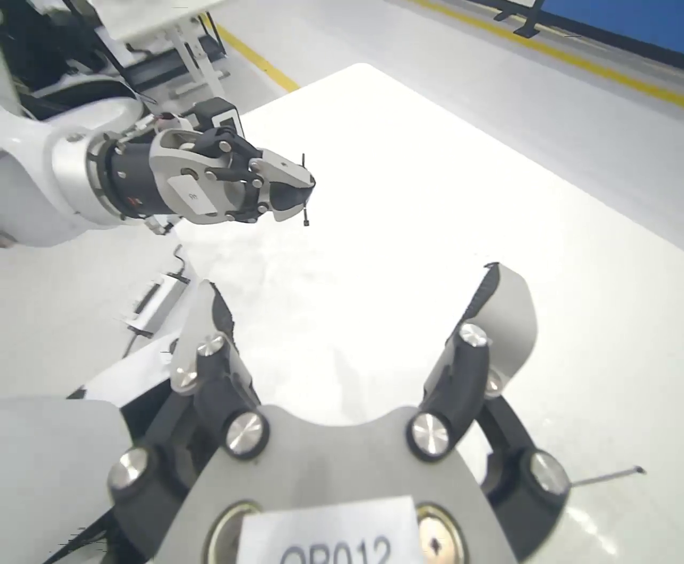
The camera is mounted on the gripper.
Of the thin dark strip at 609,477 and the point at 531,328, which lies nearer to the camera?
the point at 531,328
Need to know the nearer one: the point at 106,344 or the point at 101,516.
the point at 101,516
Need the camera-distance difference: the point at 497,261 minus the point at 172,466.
29 cm
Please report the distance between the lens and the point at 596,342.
30 cm
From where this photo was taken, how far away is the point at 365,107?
52 cm
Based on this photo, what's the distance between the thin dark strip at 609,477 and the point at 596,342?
14 cm
